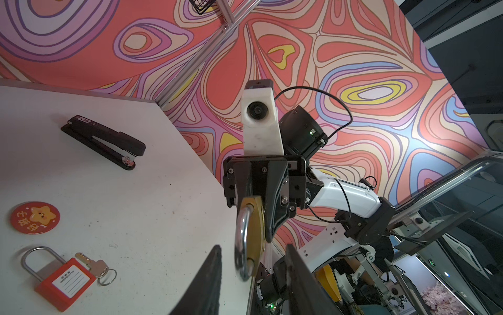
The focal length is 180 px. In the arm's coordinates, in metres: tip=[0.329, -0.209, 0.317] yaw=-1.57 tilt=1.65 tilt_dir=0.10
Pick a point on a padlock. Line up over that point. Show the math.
Padlock: at (67, 283)
Spot straight below the gripper: below the picture
Offset right in the picture ~ -0.046 m
Offset up in the picture ~ 0.102 m
Picture right, in the arm's axes = (cos(yaw), sin(yaw)) = (cos(-1.57), sin(-1.57)) = (0.001, -1.000)
Picture up, in the arm's axes = (-sin(yaw), cos(yaw)) = (1.000, 0.001)
Move = offset right * picture right + offset up * picture up = -0.046 * (0.001, -1.000) + 0.102 * (1.000, 0.001) = (0.102, 0.046) m
Goal = tip + move = (0.329, -0.209) + (0.102, 0.046) = (0.431, -0.163) m
Distance to move = sqrt(0.102**2 + 0.046**2) = 0.112 m
Already lined up (within 0.02 m)? 0.112 >= 0.02, so no
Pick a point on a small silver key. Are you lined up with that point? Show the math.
Small silver key: at (98, 268)
Spot straight below the gripper: below the picture
Offset right in the picture ~ -0.026 m
Offset up in the picture ~ 0.144 m
Picture right, in the arm's axes = (cos(yaw), sin(yaw)) = (cos(-1.57), sin(-1.57)) = (0.001, -1.000)
Picture up, in the arm's axes = (-sin(yaw), cos(yaw)) = (1.000, 0.001)
Move = offset right * picture right + offset up * picture up = -0.026 * (0.001, -1.000) + 0.144 * (1.000, 0.001) = (0.144, 0.026) m
Goal = tip + move = (0.329, -0.209) + (0.144, 0.026) = (0.473, -0.183) m
Distance to move = sqrt(0.144**2 + 0.026**2) = 0.146 m
Lined up (within 0.02 m)? 0.146 >= 0.02, so no
